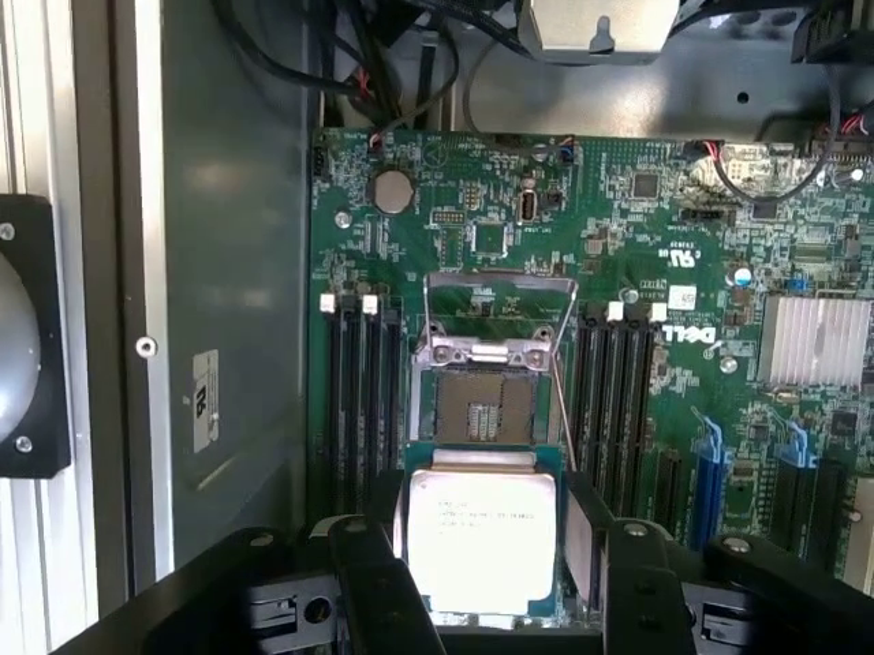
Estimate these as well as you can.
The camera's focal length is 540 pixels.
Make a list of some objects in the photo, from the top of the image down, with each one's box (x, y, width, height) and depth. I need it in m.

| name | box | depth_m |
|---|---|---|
| black cable | [210, 0, 151, 96] | 0.172 |
| metal bracket | [519, 0, 161, 64] | 0.172 |
| black cable | [337, 0, 62, 121] | 0.257 |
| black cable | [412, 16, 28, 114] | 0.268 |
| black cable | [370, 25, 90, 120] | 0.263 |
| black cable | [713, 67, 128, 136] | 0.231 |
| green motherboard | [302, 130, 572, 447] | 0.266 |
| black memory slot | [340, 296, 22, 217] | 0.267 |
| silver heat sink | [758, 297, 113, 91] | 0.252 |
| black memory slot | [384, 310, 17, 159] | 0.265 |
| black memory slot | [324, 311, 22, 202] | 0.275 |
| black memory slot | [362, 315, 20, 191] | 0.276 |
| black memory slot | [620, 321, 34, 195] | 0.264 |
| black memory slot | [601, 326, 30, 187] | 0.265 |
| metal CPU socket | [434, 368, 101, 75] | 0.266 |
| black memory slot | [653, 450, 28, 85] | 0.269 |
| black memory slot | [804, 458, 44, 116] | 0.270 |
| black memory slot | [769, 460, 48, 95] | 0.270 |

